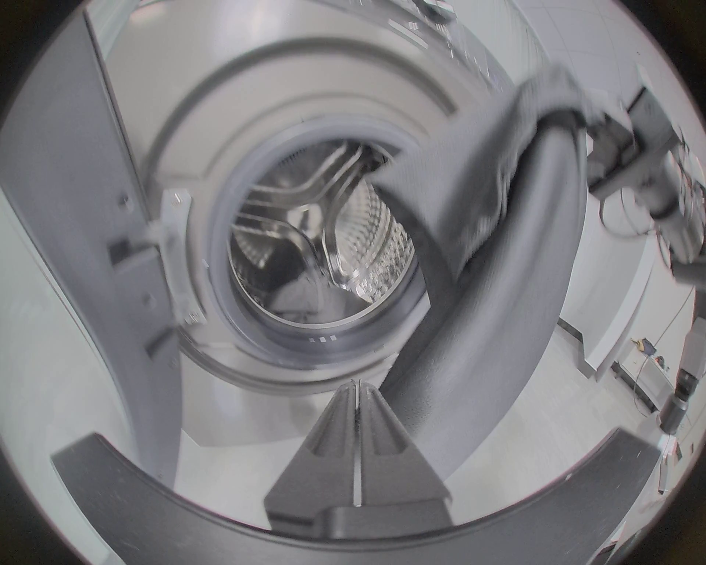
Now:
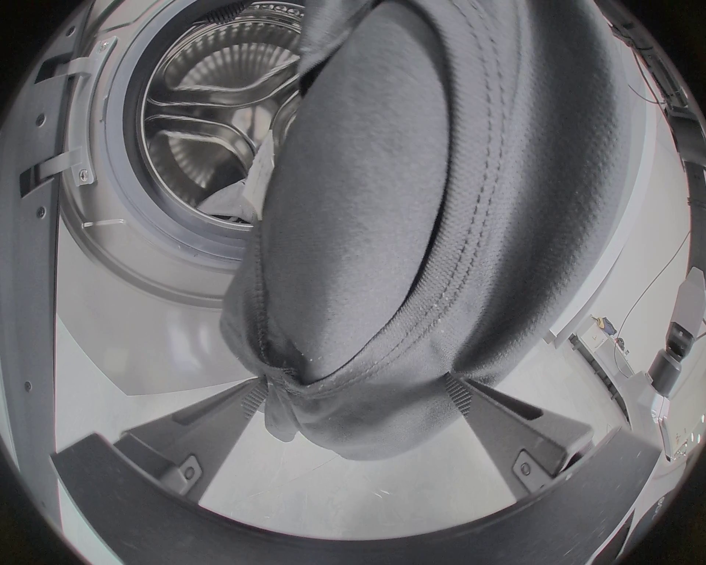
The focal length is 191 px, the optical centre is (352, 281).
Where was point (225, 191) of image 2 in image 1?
[293, 288]
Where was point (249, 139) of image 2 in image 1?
[305, 234]
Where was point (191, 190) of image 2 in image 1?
[256, 273]
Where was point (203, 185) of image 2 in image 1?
[262, 266]
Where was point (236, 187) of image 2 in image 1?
[301, 284]
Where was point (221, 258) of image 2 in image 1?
[308, 362]
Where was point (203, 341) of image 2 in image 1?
[282, 412]
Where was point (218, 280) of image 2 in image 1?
[303, 374]
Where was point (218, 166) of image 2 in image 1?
[279, 255]
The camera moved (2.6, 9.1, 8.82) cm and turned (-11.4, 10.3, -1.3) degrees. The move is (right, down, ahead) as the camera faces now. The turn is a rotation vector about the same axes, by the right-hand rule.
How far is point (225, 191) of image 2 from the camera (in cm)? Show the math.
In image 1: (293, 288)
Lens distortion: too large to triangulate
Depth by eye ≈ 28.4 cm
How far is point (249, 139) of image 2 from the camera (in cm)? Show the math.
In image 1: (305, 234)
Lens distortion: too large to triangulate
Depth by eye ≈ 31.6 cm
